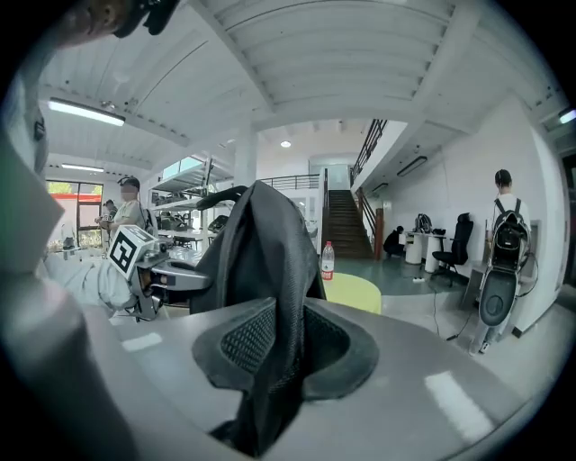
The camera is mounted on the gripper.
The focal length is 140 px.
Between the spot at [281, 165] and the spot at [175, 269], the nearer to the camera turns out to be the spot at [175, 269].
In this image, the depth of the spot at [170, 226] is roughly 1.88 meters.
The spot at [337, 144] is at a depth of 5.99 meters.
